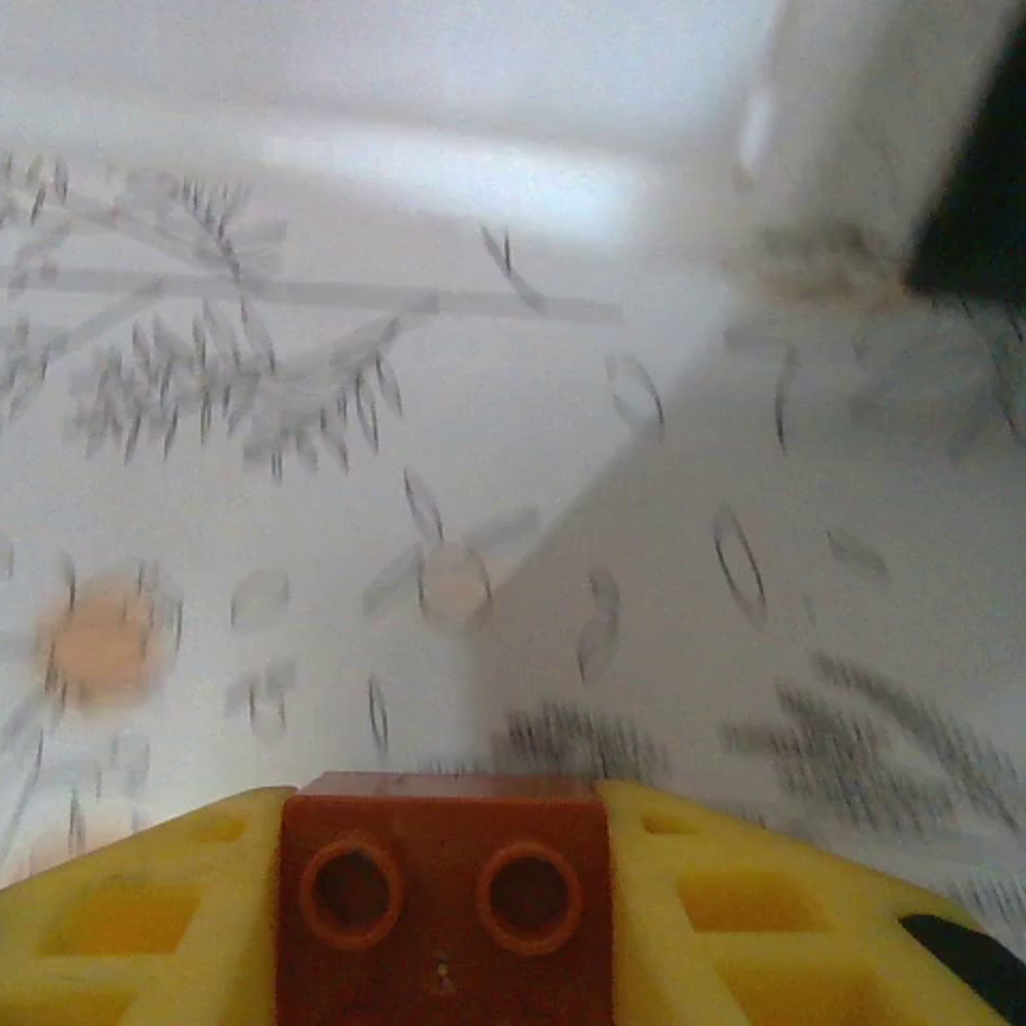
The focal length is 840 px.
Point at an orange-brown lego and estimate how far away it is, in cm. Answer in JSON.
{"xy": [445, 898], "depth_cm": 7.7}
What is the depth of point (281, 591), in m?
0.110
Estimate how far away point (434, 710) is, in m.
0.104
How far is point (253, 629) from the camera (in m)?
0.109
